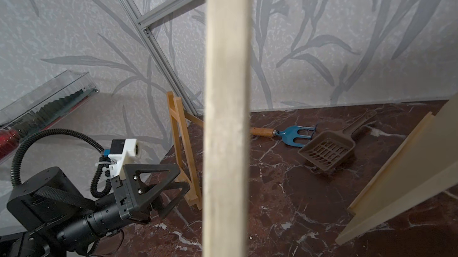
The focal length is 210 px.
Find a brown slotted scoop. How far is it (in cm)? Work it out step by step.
Location: (329, 148)
Opposite edges: (311, 162), (375, 111)
Apparent size = sqrt((375 - 311)^2 + (162 - 111)^2) = 82 px
Physical size: about 19.6 cm
Depth = focal length * physical size / apparent size = 210 * 19.6 / 82 = 50.2 cm
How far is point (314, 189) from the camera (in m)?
0.457
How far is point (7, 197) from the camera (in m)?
0.557
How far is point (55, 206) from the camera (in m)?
0.288
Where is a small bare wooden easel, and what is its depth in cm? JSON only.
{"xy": [177, 114], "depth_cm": 47.9}
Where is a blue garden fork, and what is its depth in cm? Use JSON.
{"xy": [287, 135], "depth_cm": 59.2}
